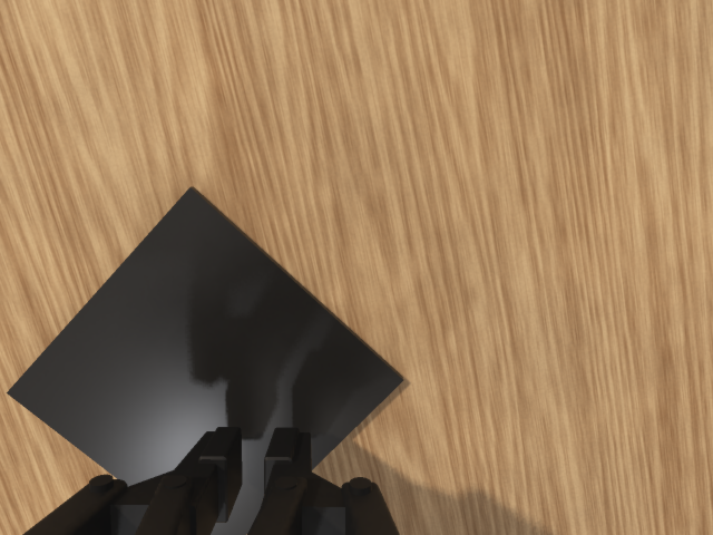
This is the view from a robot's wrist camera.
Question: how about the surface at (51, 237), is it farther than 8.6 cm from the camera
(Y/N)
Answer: Y

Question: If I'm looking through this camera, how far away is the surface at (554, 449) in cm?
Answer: around 16.0 cm

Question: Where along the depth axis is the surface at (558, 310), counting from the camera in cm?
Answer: around 15.2 cm

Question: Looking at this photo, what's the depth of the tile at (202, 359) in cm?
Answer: around 14.9 cm

